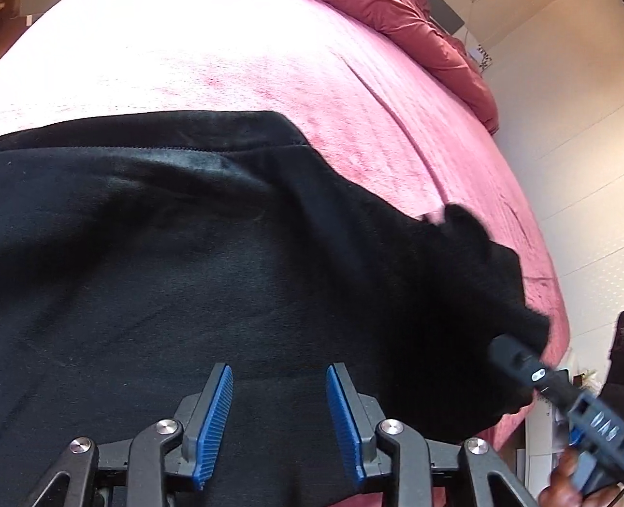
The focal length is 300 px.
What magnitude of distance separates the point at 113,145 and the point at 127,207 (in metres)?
0.051

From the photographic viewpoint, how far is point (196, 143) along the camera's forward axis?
0.176 meters

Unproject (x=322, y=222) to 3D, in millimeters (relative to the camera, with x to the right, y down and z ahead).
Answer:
(7, -22, 207)

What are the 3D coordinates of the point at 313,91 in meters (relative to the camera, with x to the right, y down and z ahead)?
(0.007, -0.191, 0.311)

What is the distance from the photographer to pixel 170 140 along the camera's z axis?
0.167m

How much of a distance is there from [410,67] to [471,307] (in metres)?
0.874

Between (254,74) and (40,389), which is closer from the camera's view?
(40,389)

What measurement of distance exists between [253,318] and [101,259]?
8.8 centimetres

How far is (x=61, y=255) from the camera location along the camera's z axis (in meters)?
0.107

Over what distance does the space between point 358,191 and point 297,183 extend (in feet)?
0.178

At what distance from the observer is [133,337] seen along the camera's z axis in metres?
0.117

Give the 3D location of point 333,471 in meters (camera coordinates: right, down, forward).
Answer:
(0.015, 0.119, 0.132)

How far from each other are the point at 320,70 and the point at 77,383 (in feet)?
1.384

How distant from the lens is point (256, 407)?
13.5cm

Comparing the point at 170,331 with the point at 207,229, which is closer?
the point at 170,331

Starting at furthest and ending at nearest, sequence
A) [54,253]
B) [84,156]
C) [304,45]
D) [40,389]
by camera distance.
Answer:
[304,45] → [84,156] → [54,253] → [40,389]

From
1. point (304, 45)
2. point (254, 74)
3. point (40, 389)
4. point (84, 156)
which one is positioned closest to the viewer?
point (40, 389)

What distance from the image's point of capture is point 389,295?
0.680ft

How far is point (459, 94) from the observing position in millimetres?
1095

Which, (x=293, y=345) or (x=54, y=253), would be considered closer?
(x=54, y=253)

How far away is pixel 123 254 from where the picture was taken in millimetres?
129

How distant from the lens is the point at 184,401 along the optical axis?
80 mm

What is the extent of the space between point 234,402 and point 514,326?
0.187 meters
